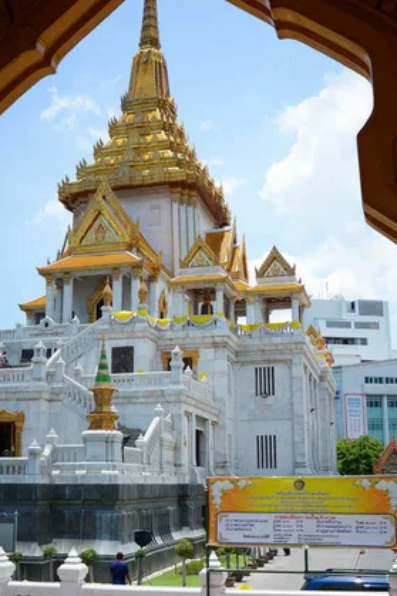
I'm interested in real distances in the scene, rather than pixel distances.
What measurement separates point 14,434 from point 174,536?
22.8ft

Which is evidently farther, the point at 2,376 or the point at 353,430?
the point at 353,430

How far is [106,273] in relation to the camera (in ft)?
119

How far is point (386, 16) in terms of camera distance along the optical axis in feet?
12.7

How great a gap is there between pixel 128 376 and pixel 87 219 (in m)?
14.2

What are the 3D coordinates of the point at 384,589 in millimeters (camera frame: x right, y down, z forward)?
(3050, 4774, 11499)

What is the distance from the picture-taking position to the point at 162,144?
43.2 meters

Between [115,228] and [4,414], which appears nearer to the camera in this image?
[4,414]

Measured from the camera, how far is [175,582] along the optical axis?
17.3 meters

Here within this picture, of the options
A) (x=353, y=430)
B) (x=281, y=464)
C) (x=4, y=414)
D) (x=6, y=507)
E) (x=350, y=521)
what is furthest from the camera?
(x=353, y=430)

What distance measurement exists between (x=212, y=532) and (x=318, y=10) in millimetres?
7812

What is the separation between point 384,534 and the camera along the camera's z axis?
9572 mm

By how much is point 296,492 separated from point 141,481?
34.0ft

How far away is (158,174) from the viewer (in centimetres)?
4155

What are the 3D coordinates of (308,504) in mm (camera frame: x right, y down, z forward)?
(1532, 2887, 9875)

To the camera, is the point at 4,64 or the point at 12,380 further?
the point at 12,380

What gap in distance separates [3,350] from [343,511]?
23941 mm

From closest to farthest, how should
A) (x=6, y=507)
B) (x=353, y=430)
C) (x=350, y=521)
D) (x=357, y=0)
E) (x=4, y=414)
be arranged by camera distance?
(x=357, y=0) < (x=350, y=521) < (x=6, y=507) < (x=4, y=414) < (x=353, y=430)

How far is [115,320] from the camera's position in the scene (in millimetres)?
31019

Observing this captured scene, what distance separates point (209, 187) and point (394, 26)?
40.5 meters

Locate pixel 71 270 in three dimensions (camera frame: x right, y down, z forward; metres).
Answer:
(-6.46, -1.37, 36.46)

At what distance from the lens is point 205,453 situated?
28.6 m

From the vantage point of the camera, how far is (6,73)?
4339 mm
